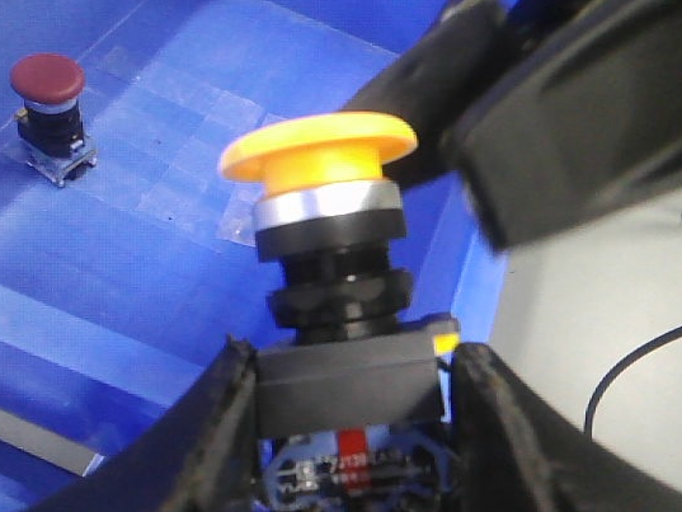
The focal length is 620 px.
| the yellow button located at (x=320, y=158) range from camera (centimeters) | 11.5 |
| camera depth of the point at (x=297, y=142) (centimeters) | 11.2 |
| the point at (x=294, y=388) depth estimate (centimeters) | 11.1 |
